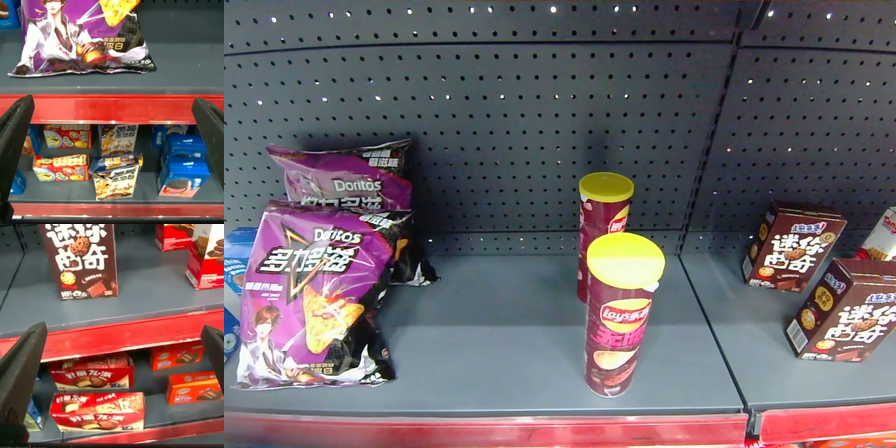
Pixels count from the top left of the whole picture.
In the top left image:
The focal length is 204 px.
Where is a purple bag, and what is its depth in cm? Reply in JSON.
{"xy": [81, 37], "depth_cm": 24.1}
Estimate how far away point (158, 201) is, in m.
0.542
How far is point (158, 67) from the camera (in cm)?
29.9
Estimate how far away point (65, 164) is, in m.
0.523
